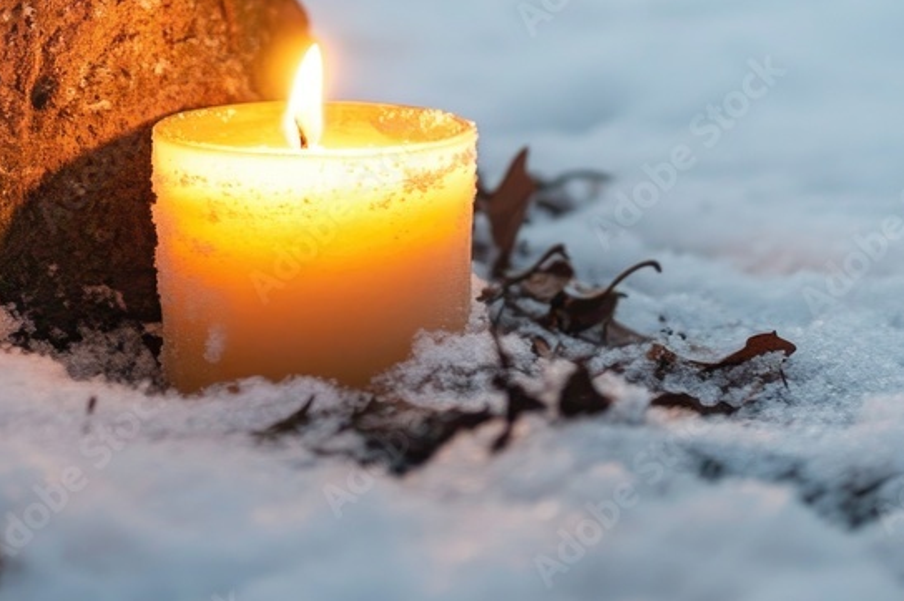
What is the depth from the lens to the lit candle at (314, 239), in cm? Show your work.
Opposite edges: (314, 45), (314, 378)
True size across the line of sight ≈ 7.5 cm
Apparent size = 378 - 45 = 333 px
Focal length ≈ 2650 px
Distance = focal length · true size / apparent size = 2650 · 7.5 / 333 = 59.7 cm
